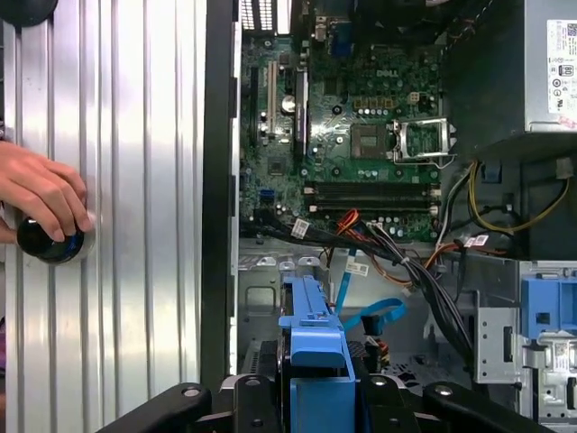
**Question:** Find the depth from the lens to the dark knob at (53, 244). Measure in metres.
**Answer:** 0.392 metres.

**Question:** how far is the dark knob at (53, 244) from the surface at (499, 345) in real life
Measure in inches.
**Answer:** 17.6 inches.

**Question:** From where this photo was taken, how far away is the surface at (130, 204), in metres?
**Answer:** 0.443 metres.

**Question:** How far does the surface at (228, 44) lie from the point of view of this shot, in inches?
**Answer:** 10.7 inches.

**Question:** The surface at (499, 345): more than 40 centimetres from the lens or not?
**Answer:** Nope.

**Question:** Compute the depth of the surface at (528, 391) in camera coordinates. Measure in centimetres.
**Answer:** 28.7 centimetres.

